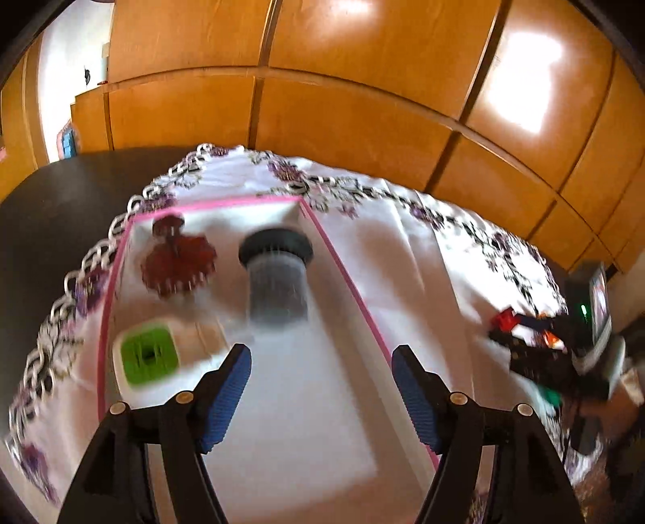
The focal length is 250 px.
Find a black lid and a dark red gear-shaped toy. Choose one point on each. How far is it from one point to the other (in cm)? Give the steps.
Black lid: at (276, 242), depth ~ 16.6 cm
Dark red gear-shaped toy: at (177, 262), depth ~ 16.0 cm
Gap across the image ~ 7.5 cm
Depth gap = 16.6 - 16.0 = 0.6 cm
Distance = sqrt(gap across the image**2 + depth gap**2) = sqrt(7.5**2 + 0.6**2) = 7.5 cm
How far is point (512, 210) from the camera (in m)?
0.472
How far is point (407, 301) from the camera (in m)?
0.233
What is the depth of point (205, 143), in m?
0.404
